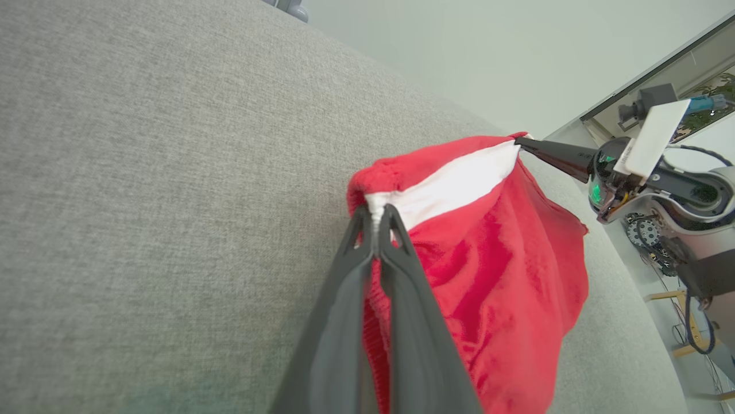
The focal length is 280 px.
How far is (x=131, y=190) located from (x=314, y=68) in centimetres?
15.4

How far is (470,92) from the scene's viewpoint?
786 mm

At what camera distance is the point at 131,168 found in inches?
4.32

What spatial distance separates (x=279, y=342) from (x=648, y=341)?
1.625 ft

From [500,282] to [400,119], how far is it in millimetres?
152

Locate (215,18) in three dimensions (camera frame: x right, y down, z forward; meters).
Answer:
(-0.103, -0.121, 0.183)

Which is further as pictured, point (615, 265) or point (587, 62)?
point (587, 62)

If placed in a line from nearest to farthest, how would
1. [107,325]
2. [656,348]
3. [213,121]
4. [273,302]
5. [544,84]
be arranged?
[107,325], [273,302], [213,121], [656,348], [544,84]

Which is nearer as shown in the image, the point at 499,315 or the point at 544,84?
the point at 499,315

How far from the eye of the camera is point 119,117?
0.116 m

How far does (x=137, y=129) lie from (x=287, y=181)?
6.8cm

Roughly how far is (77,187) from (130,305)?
0.048m

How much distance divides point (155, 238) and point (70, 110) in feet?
0.215

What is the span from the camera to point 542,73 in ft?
2.503

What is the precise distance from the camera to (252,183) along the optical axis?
0.445 feet

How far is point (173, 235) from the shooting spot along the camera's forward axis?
0.107m

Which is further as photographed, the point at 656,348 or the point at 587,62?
the point at 587,62

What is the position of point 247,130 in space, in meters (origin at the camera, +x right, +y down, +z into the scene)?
(-0.065, -0.036, 0.149)

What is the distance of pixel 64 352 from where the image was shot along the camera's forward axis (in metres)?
0.077

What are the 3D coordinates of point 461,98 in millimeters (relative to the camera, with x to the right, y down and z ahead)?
(267, -283, 794)

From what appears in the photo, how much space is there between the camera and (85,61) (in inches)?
4.70

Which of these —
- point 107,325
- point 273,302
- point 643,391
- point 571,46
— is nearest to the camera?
point 107,325

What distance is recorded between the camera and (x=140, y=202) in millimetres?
106
